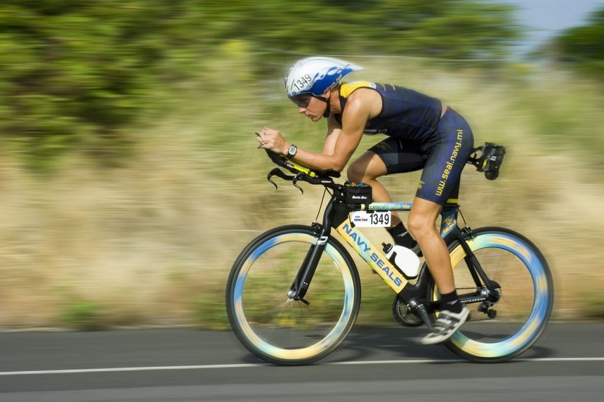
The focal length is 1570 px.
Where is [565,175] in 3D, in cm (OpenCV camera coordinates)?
(284, -27, 1691)

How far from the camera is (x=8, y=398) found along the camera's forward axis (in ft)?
30.6

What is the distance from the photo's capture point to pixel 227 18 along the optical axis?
59.4 feet

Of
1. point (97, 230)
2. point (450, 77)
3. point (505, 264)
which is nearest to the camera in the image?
point (505, 264)

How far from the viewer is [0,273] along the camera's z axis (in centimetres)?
1427

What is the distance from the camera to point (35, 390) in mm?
9648

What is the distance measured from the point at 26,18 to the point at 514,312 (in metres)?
8.14

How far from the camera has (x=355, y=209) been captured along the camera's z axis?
1070cm

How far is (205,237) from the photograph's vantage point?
15.3m

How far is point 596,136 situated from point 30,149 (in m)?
6.38

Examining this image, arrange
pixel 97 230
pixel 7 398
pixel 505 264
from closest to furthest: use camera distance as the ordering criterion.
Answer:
pixel 7 398 < pixel 505 264 < pixel 97 230

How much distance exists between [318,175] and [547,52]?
31.3ft

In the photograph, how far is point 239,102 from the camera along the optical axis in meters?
17.3

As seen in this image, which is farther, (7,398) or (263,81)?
(263,81)

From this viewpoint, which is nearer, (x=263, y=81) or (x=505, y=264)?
(x=505, y=264)

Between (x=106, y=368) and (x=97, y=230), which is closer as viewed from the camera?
(x=106, y=368)

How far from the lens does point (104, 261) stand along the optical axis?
580 inches

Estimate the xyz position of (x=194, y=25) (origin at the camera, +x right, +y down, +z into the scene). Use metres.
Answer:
(-1.23, -2.01, 18.03)

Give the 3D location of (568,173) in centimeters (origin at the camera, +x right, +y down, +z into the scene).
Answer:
(288, -30, 1697)

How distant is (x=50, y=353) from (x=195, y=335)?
4.77 feet

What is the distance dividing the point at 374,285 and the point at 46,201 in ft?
12.1

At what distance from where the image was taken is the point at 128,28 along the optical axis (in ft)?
57.8

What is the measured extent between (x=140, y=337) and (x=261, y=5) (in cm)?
687
